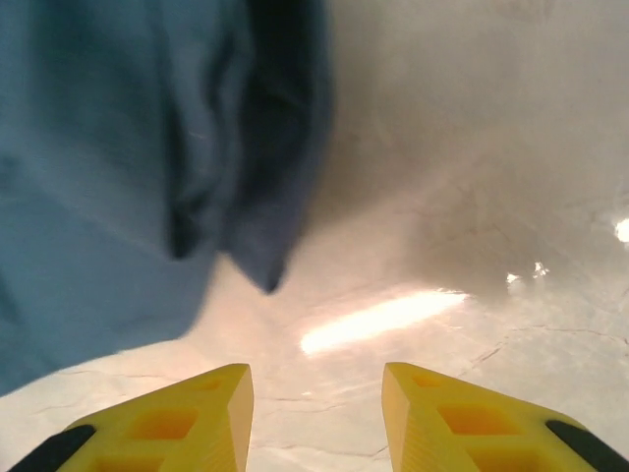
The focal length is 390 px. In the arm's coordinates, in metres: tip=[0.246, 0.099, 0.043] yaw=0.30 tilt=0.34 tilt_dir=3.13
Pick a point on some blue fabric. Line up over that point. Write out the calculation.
Blue fabric: pixel (164, 125)
Where the gripper would land: (350, 308)
Gap right in the image: about -0.045 m
Gap up in the image: about 0.058 m
Image right, in the arm's axes = (cos(yaw), sin(yaw)) = (cos(0.30), sin(0.30)) = (0.955, 0.296)
Image up, in the arm's axes = (-sin(yaw), cos(yaw)) = (-0.296, 0.955)
Move = gap right * image right + gap up * image up = -0.045 * (0.955, 0.296) + 0.058 * (-0.296, 0.955) = (-0.060, 0.042) m
Goal = tip + move = (0.246, 0.099) + (-0.060, 0.042) = (0.186, 0.141) m
Length of the move = sqrt((-0.060)^2 + 0.042^2) = 0.073 m
Already lined up (within 0.02 m)? 0.073 >= 0.02, so no
